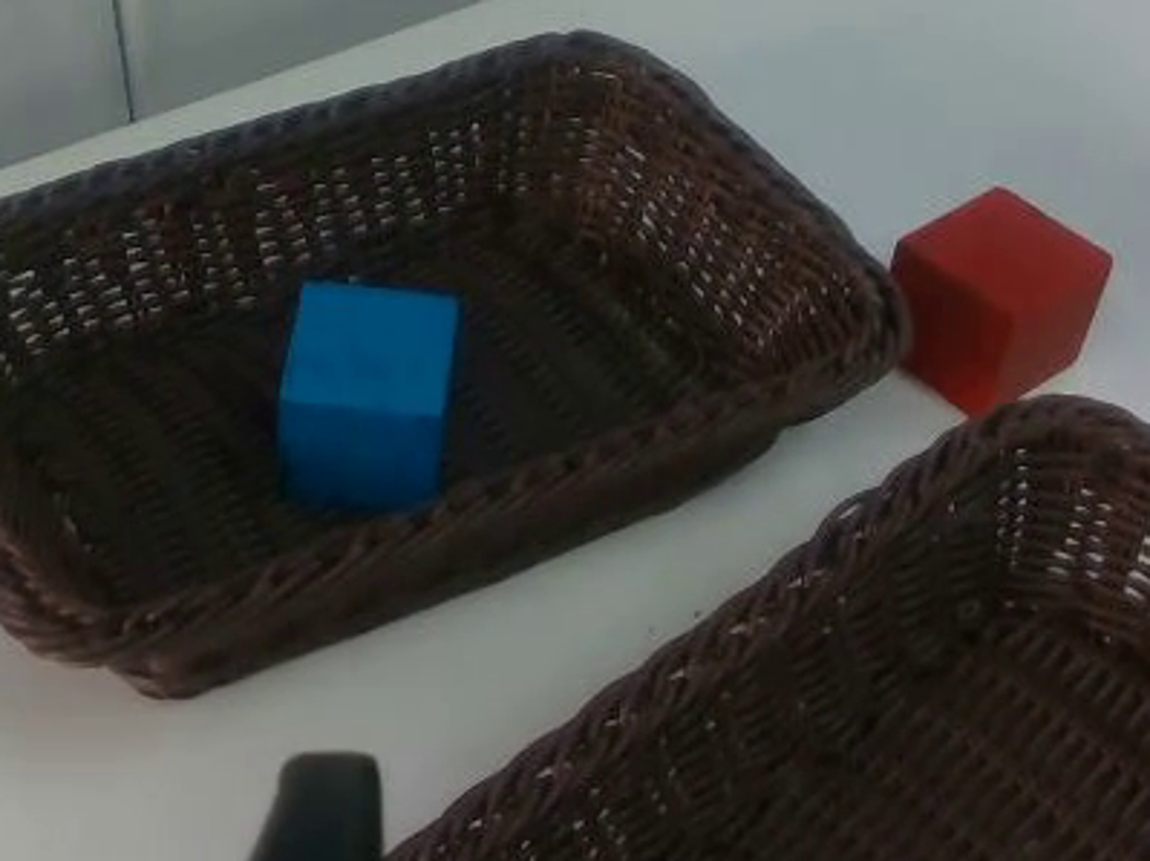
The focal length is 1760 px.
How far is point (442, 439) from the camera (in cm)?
52.7
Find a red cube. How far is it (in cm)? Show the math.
Position in the image: (1001, 298)
Edge pixels: (897, 244), (1077, 359)
Size in pixels = √((1077 - 897)² + (359 - 244)²) = 214 px
Real size ≈ 7.6 cm
Distance from the camera = focal length × real size / size in pixels = 1760 × 7.6 / 214 = 62.5 cm
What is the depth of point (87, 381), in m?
0.60
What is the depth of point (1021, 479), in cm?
51.2
